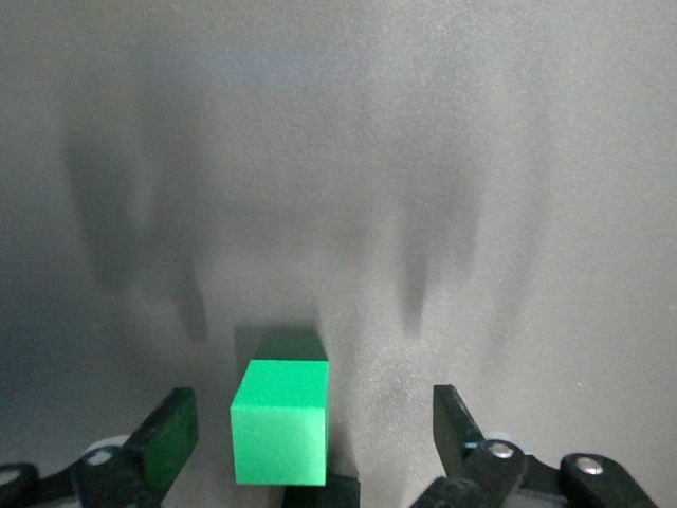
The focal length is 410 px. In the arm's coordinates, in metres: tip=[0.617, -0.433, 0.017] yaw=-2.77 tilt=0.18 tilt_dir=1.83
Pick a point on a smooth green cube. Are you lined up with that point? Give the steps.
Smooth green cube: pixel (279, 434)
Going straight down, the gripper lands at: (316, 413)
Error right in the image ≈ -0.012 m
Error up in the image ≈ 0.004 m
Image right, in the arm's axes = (cos(yaw), sin(yaw)) = (cos(-2.77), sin(-2.77)) = (-0.932, -0.363)
Image up, in the arm's axes = (-sin(yaw), cos(yaw)) = (0.363, -0.932)
Move = error right · image right + error up · image up = -0.012 · (-0.932, -0.363) + 0.004 · (0.363, -0.932) = (0.013, 0.001) m
Target = tip + move = (0.617, -0.433) + (0.013, 0.001) = (0.630, -0.432) m
Length of the move = √(0.013² + 0.001²) = 0.013 m
Lined up (within 0.02 m)? 0.013 < 0.02, so yes
